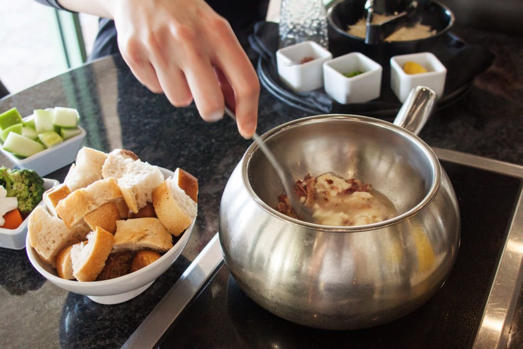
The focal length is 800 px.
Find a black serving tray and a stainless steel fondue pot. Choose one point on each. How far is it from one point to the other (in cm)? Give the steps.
Black serving tray: pixel (387, 101), depth ≈ 98.6 cm
Stainless steel fondue pot: pixel (342, 253), depth ≈ 59.7 cm
Offset in the image plane ≈ 17.7 cm
Depth offset = 98.6 − 59.7 = 38.9 cm
Straight-line distance = √(offset in the image plane² + depth offset²) = √(17.7² + 38.9²) = 42.7 cm
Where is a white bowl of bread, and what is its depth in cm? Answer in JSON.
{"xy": [112, 225], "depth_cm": 70.4}
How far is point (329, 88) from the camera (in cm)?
100.3
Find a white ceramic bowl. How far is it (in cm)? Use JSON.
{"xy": [120, 283], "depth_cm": 67.4}
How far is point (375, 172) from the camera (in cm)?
76.1
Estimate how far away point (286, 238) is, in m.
0.61
